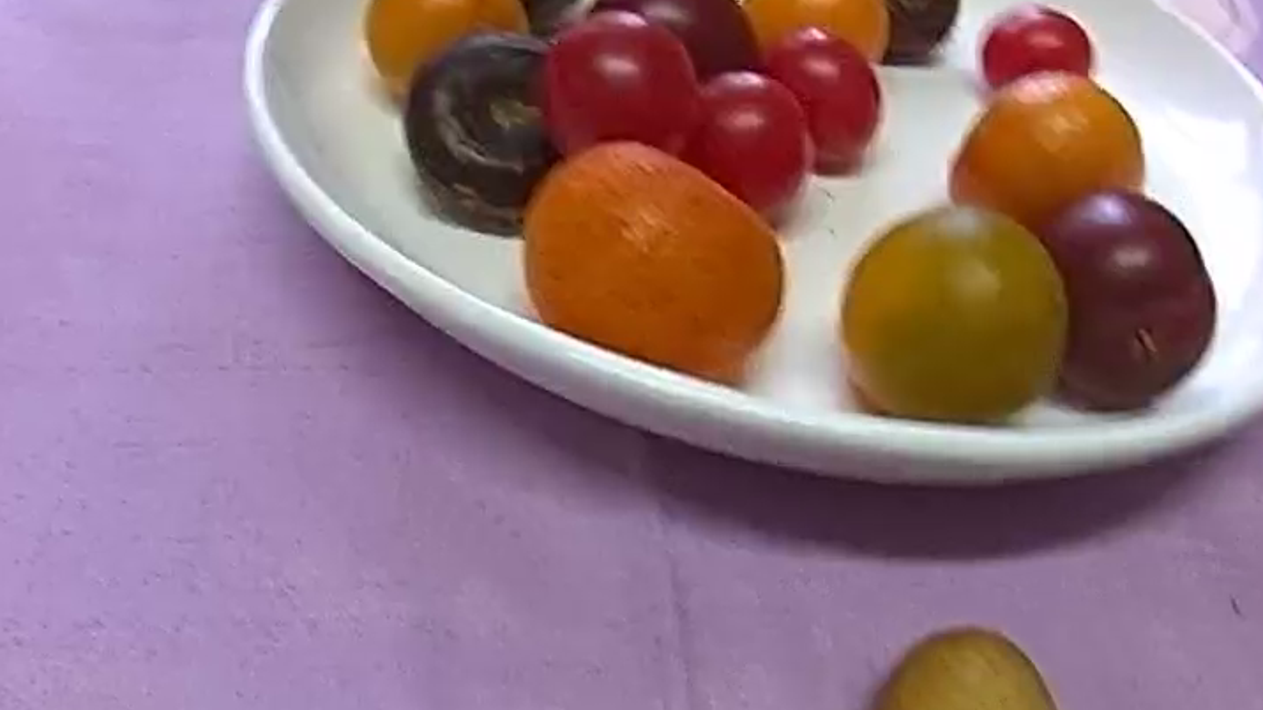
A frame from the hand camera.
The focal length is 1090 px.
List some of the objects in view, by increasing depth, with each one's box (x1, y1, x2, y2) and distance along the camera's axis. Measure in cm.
1. green-yellow round fruit: [841, 207, 1069, 422], 16.2 cm
2. red cherry tomato: [541, 12, 700, 157], 18.7 cm
3. red cherry tomato: [684, 72, 813, 215], 20.3 cm
4. dark brown dried fruit: [405, 34, 556, 235], 20.3 cm
5. red cherry tomato: [760, 28, 883, 175], 22.4 cm
6. red cherry tomato: [980, 5, 1095, 90], 25.1 cm

